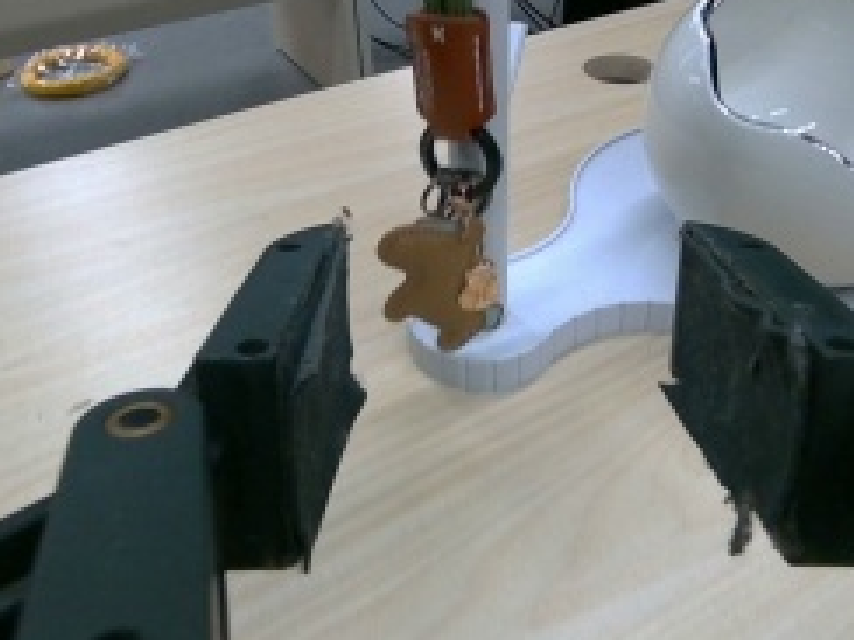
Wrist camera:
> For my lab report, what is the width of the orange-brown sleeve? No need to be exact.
2 centimetres.
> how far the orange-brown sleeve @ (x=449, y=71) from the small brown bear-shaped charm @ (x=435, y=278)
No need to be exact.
7 centimetres.
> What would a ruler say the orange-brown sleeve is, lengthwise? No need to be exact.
3 centimetres.
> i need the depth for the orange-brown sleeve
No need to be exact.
21 centimetres.
